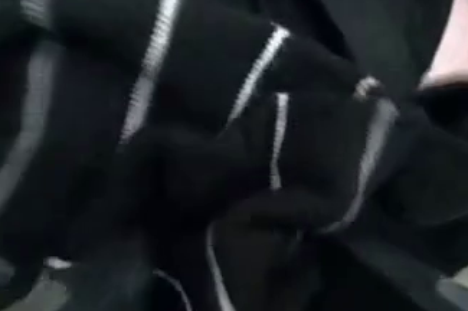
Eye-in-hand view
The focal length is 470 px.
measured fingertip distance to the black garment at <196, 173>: 23 mm
